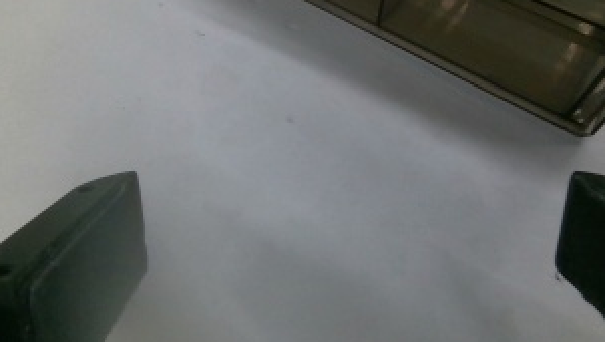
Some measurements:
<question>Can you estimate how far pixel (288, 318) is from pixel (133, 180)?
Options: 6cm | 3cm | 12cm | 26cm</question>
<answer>6cm</answer>
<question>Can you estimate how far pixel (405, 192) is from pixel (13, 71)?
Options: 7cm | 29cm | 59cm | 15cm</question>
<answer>15cm</answer>
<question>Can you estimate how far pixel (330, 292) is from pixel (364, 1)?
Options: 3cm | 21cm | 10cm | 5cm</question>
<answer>10cm</answer>
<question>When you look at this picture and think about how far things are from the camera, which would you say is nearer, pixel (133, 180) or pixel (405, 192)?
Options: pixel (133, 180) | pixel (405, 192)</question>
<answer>pixel (133, 180)</answer>
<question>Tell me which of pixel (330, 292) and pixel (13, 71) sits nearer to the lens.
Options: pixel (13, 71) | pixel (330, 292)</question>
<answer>pixel (330, 292)</answer>
